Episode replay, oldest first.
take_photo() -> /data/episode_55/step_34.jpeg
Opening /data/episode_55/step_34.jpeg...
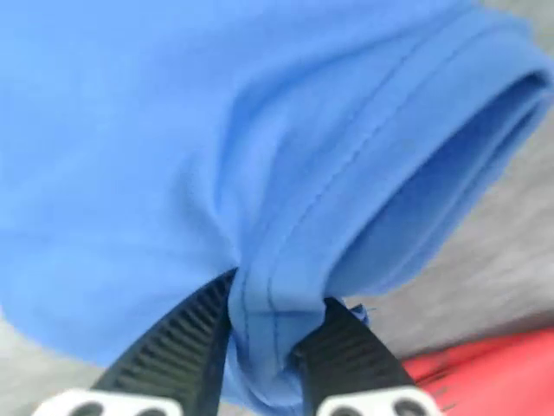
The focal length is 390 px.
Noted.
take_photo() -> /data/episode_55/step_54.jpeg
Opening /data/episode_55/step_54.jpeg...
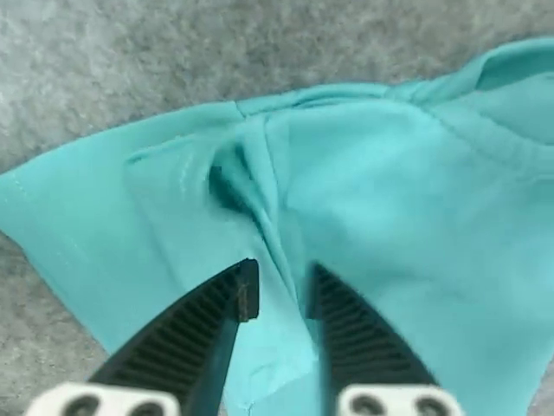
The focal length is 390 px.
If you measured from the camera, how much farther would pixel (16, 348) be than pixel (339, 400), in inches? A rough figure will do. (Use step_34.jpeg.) 5
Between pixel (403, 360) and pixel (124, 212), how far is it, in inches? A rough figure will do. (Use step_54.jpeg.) 4
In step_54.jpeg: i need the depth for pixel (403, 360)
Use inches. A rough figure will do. 3
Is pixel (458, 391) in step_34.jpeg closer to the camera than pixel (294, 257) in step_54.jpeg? No
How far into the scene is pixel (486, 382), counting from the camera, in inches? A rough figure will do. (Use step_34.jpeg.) 7
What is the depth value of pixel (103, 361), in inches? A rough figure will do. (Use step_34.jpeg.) 7
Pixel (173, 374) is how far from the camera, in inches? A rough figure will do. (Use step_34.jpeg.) 3
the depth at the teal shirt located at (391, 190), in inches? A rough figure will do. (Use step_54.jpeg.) 5
